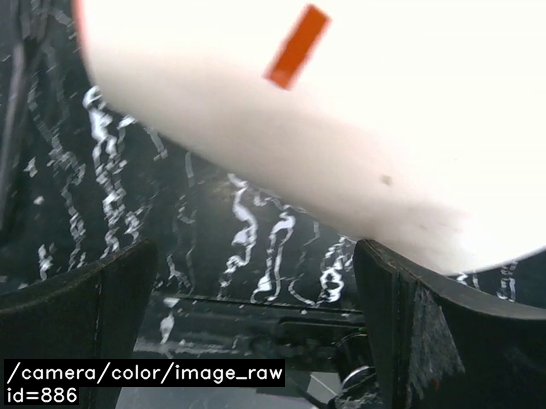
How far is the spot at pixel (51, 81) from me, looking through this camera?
~310 mm
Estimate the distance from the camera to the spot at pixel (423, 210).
~122 mm
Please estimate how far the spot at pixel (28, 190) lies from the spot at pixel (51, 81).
~113 mm
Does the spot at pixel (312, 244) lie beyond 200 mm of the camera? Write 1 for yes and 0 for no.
1
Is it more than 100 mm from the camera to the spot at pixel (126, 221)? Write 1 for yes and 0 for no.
1
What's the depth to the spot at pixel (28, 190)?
~340 mm
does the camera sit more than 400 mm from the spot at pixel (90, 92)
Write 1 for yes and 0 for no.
0
